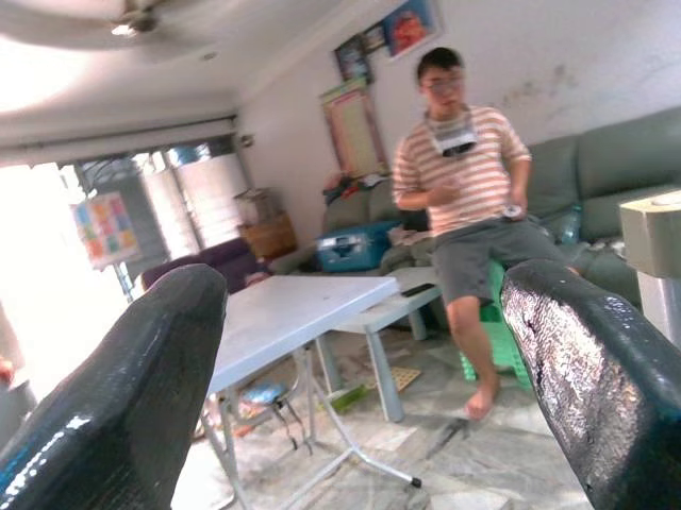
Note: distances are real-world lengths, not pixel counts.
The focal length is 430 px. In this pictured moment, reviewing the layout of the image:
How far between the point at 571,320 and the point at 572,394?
0.041 ft

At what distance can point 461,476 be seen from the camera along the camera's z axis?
1.251 m

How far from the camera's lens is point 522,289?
9.2 centimetres

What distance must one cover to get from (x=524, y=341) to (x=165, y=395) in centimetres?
7.0

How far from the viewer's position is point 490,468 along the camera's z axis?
1.253 m

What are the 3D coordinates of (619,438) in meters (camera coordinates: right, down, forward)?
(0.041, 0.028, 0.063)

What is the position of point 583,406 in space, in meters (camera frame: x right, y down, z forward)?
(0.040, 0.026, 0.070)

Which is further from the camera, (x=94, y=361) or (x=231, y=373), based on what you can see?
(x=231, y=373)

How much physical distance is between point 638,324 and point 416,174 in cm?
138.4

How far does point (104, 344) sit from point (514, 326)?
0.265 feet

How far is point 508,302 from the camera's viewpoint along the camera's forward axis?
99 mm

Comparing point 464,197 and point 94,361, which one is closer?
point 94,361

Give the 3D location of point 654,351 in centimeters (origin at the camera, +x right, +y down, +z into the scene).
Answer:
(4.6, 1.5, 6.3)

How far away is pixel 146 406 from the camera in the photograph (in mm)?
62

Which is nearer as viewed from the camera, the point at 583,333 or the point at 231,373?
the point at 583,333

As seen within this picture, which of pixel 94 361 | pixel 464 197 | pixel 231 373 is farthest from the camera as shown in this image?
pixel 464 197

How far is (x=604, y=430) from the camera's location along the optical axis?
6.6 cm

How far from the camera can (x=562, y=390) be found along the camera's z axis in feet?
0.251

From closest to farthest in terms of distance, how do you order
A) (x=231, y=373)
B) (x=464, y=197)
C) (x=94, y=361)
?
(x=94, y=361)
(x=231, y=373)
(x=464, y=197)

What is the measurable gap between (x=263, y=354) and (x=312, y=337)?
12.9 centimetres

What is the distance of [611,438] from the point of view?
6.5 centimetres

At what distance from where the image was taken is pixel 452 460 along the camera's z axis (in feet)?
4.339
